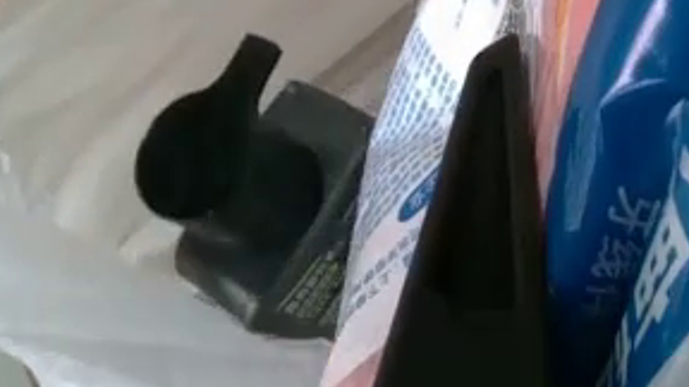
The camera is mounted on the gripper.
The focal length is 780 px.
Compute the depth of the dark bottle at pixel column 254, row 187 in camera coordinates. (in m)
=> 0.207 meters
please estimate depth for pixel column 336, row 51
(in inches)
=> 12.5 inches
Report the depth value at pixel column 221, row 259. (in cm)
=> 21.5 centimeters
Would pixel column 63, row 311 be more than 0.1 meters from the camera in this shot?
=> yes
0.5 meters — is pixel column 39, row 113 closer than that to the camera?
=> yes
